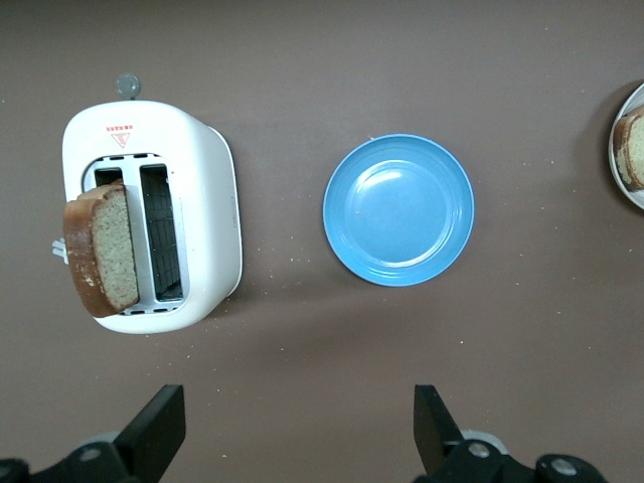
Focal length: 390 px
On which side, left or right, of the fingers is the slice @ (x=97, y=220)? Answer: With the gripper as reference, the slice @ (x=97, y=220) sits to the left.
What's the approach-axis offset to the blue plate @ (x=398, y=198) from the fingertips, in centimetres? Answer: In the gripper's forward direction, the gap from the tips to the blue plate @ (x=398, y=198) measures 37.0 cm.
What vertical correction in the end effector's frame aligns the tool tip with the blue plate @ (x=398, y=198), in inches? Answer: The up/down offset of the blue plate @ (x=398, y=198) from the tool axis, in gripper coordinates, is 3.7 in up.
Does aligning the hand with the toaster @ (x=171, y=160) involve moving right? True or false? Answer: false
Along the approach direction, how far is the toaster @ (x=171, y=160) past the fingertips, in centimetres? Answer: Projected onto the approach axis, the distance from the fingertips to the toaster @ (x=171, y=160) comes to 20.5 cm.
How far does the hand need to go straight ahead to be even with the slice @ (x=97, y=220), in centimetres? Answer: Ignoring sideways offset, the slice @ (x=97, y=220) is ahead of the fingertips along the gripper's axis by 14.5 cm.
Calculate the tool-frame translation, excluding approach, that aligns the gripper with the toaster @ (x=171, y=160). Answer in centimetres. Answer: The in-plane displacement from the gripper axis to the toaster @ (x=171, y=160) amounts to 13.2 cm left and 12.4 cm up.
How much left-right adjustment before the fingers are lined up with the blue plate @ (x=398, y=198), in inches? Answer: The left-right offset of the blue plate @ (x=398, y=198) with respect to the end effector is 4.3 in right.
